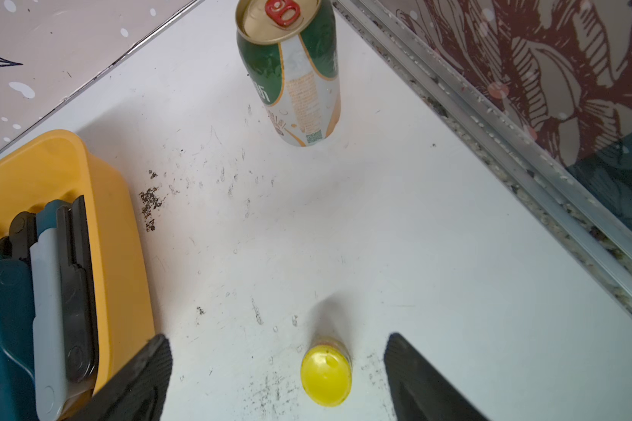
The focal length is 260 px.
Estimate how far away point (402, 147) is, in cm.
22.8
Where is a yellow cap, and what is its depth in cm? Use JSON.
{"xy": [326, 366], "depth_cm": 16.7}
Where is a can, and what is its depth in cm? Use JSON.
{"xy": [285, 19], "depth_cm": 15.2}
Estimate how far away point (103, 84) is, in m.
0.361
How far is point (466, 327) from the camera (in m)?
0.182
